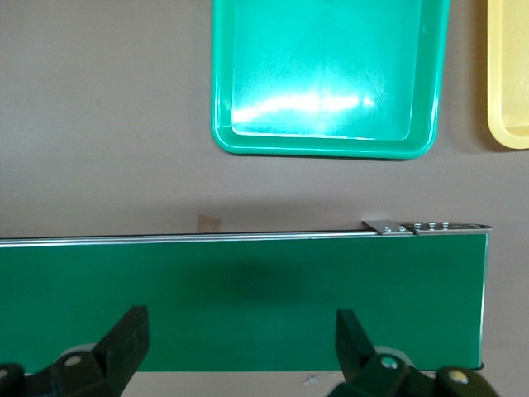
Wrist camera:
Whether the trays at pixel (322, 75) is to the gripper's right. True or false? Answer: true
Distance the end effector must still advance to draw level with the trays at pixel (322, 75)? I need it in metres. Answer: 0.23
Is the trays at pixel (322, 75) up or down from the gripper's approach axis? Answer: up
